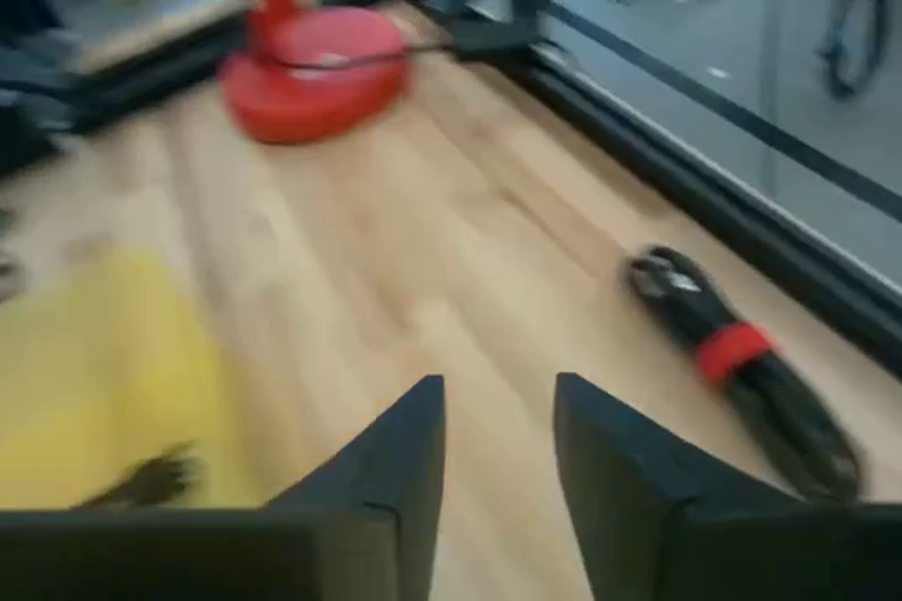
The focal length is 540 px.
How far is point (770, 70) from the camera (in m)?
1.638
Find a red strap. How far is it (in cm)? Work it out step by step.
Pixel: (735, 344)
Opposite edges: (699, 371), (758, 331)
Size in the image = sqrt((758 - 699)^2 + (371 - 331)^2) = 71 px
Actual size: about 2.8 cm
Depth = focal length * actual size / size in the image = 540 * 2.8 / 71 = 21.3 cm
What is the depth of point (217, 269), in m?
0.330
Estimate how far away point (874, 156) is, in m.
1.370
